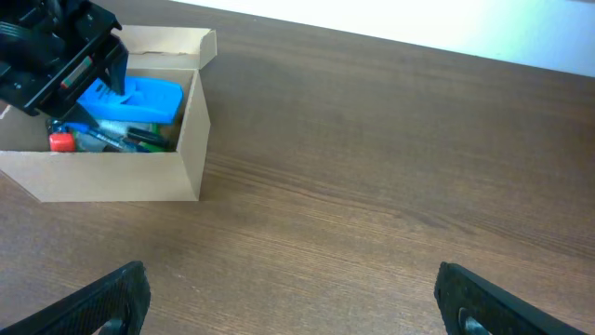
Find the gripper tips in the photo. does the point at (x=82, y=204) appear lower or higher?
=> Higher.
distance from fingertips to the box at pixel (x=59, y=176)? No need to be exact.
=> Around 14 in.
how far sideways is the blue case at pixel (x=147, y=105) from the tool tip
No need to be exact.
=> Left by 7 in.
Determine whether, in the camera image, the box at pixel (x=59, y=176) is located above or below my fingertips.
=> Above.
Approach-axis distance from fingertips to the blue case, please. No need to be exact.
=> Around 10 in.
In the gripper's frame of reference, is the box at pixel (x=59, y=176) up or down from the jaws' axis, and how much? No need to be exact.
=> Down by 3 in.
